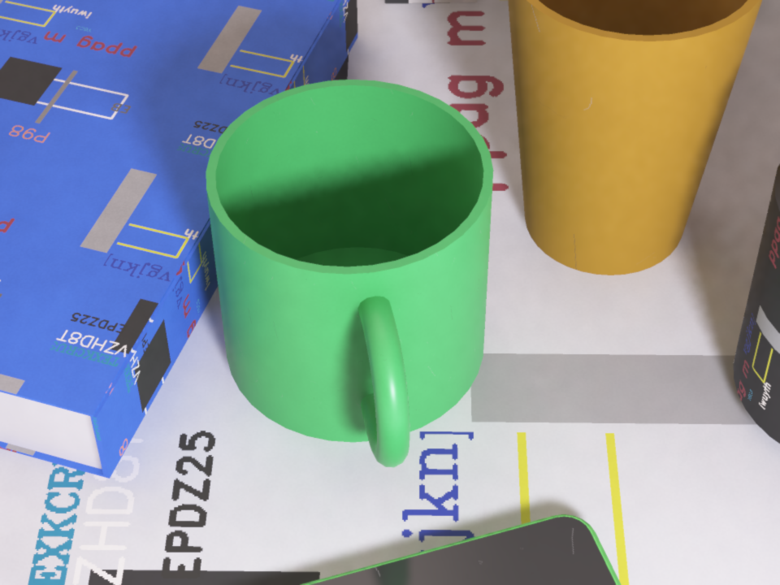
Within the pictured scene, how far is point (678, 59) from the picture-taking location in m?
0.495

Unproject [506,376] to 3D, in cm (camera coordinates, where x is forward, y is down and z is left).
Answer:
(54.7, 2.8, -3.9)

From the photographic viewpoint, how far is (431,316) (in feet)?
1.625

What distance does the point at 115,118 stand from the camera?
591 millimetres

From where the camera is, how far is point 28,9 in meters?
0.637

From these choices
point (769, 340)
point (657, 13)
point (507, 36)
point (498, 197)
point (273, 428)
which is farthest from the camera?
point (507, 36)

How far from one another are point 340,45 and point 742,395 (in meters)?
0.227

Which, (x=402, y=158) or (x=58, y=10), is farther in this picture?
(x=58, y=10)

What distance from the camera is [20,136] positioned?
23.00 inches

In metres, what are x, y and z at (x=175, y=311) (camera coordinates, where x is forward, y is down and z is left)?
(0.541, 0.006, 0.072)

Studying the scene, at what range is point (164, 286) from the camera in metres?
0.533

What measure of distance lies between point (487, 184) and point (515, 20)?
2.33 inches

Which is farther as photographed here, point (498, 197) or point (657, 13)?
point (498, 197)

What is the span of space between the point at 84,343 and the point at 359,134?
0.379 ft

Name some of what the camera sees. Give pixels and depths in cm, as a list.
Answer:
- mug (352, 210): 57.0 cm

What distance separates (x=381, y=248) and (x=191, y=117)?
85 mm

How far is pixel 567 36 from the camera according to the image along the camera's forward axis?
0.496m

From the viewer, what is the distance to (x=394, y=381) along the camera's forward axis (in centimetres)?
46.3
